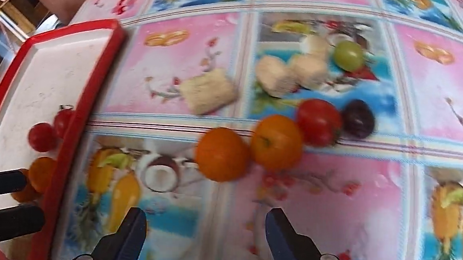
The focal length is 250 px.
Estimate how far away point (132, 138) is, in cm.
21.1
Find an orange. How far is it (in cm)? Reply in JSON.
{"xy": [223, 156], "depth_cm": 14.8}
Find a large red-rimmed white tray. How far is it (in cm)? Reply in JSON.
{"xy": [63, 65], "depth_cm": 28.0}
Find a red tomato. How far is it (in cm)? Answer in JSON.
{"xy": [319, 120], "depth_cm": 14.1}
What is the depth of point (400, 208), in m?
0.125
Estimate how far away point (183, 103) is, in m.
0.208
